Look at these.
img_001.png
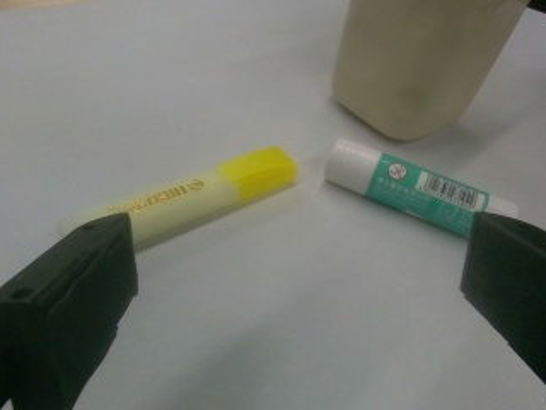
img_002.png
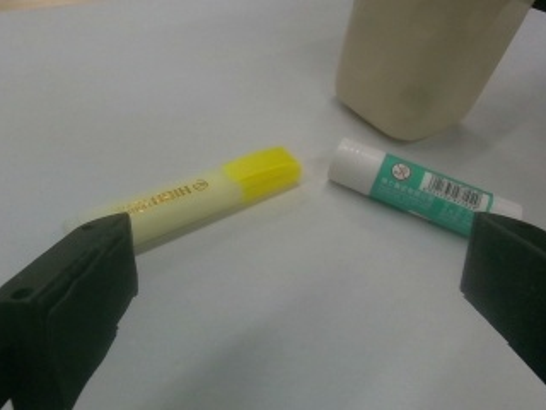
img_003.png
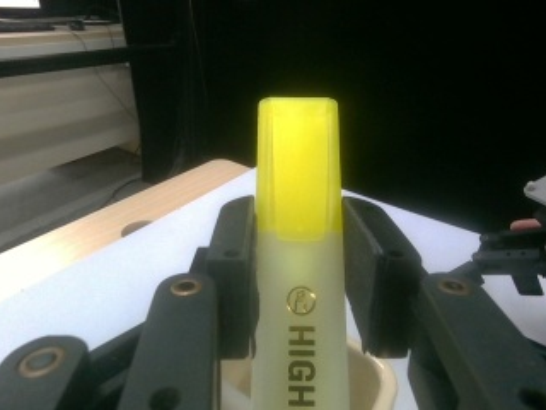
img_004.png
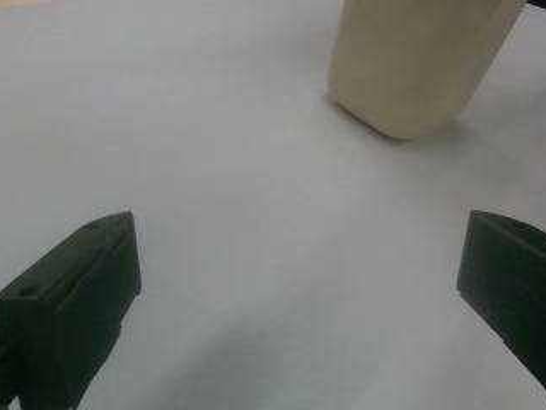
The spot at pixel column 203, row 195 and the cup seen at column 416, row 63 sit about one hundred thirty-four millimetres from each other.
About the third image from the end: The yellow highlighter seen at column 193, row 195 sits one hundred eighty-one millimetres from the camera.
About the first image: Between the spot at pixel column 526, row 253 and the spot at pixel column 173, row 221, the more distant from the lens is the spot at pixel column 173, row 221.
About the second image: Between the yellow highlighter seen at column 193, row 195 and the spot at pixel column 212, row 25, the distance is two hundred forty-four millimetres.
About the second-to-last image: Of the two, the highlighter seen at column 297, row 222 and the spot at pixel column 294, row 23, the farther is the spot at pixel column 294, row 23.
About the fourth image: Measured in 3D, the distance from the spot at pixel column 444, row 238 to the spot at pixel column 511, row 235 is one hundred twenty-seven millimetres.
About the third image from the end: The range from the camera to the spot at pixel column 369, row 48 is two hundred twenty-nine millimetres.
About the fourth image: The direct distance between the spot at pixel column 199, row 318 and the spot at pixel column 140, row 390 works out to thirty-two millimetres.
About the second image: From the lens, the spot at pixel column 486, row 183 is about two hundred thirty-six millimetres away.
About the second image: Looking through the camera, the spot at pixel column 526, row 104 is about three hundred sixteen millimetres away.
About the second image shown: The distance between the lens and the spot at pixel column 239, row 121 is two hundred fifty millimetres.
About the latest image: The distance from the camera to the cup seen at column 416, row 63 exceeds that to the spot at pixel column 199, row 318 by fifty-four millimetres.
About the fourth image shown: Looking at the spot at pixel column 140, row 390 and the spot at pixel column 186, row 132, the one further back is the spot at pixel column 186, row 132.
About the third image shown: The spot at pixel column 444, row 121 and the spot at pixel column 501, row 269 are five hundred ninety-two millimetres apart.
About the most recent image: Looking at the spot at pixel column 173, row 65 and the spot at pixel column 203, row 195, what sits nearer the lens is the spot at pixel column 203, row 195.
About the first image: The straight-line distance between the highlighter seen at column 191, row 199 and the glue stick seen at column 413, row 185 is one hundred thirteen millimetres.
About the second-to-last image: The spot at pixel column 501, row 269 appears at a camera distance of three hundred eleven millimetres.
